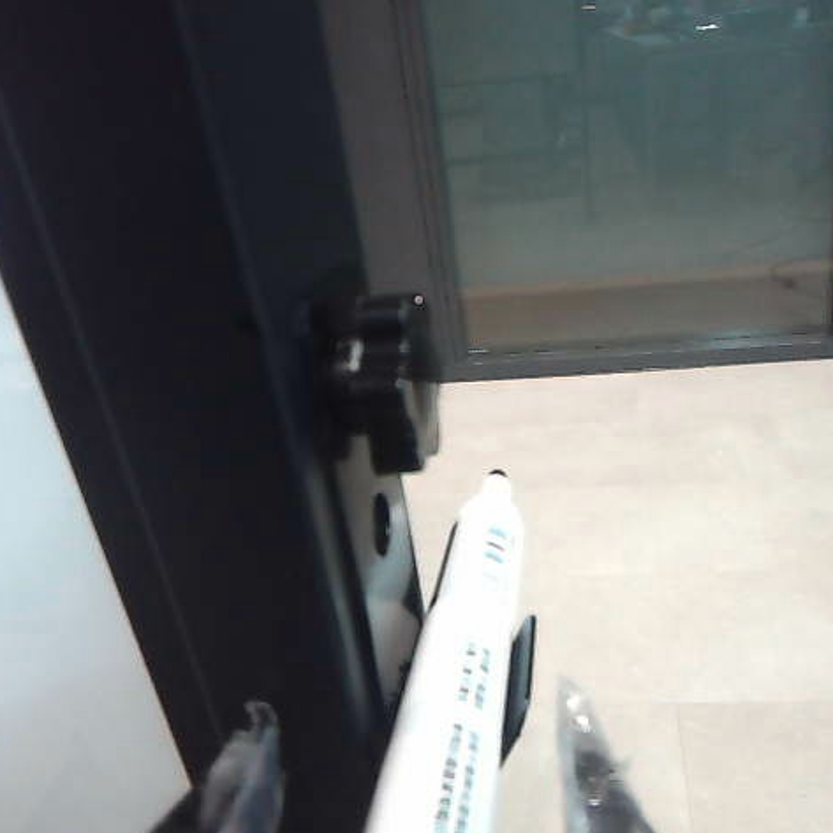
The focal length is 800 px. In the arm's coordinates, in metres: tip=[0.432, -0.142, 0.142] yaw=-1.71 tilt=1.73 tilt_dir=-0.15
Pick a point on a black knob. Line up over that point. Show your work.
Black knob: pixel (368, 344)
Spot straight below the gripper: (423, 763)
Gap right in the image ≈ 0.000 m
Gap up in the image ≈ 0.009 m
Image right, in the arm's axes = (cos(yaw), sin(yaw)) = (cos(-1.71), sin(-1.71)) = (-0.139, -0.990)
Image up, in the arm's axes = (-sin(yaw), cos(yaw)) = (0.990, -0.139)
Move = gap right * image right + gap up * image up = 0.000 * (-0.139, -0.990) + 0.009 * (0.990, -0.139) = (0.009, -0.001) m
New position = tip + move = (0.432, -0.142) + (0.009, -0.001) = (0.441, -0.143) m
Distance to move = sqrt(0.009^2 + (-0.001)^2) = 0.009 m
Lined up to begin with (within 0.02 m)? 0.009 < 0.02, so yes
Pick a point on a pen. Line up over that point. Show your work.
Pen: pixel (457, 687)
Spot straight below the gripper: (423, 763)
Gap right in the image ≈ 0.003 m
Gap up in the image ≈ 0.015 m
Image right, in the arm's axes = (cos(yaw), sin(yaw)) = (cos(-1.71), sin(-1.71)) = (-0.139, -0.990)
Image up, in the arm's axes = (-sin(yaw), cos(yaw)) = (0.990, -0.139)
Move = gap right * image right + gap up * image up = 0.003 * (-0.139, -0.990) + 0.015 * (0.990, -0.139) = (0.014, -0.005) m
New position = tip + move = (0.432, -0.142) + (0.014, -0.005) = (0.446, -0.147) m
Distance to move = sqrt(0.014^2 + (-0.005)^2) = 0.015 m
Lined up to begin with (within 0.02 m)? 0.015 < 0.02, so yes
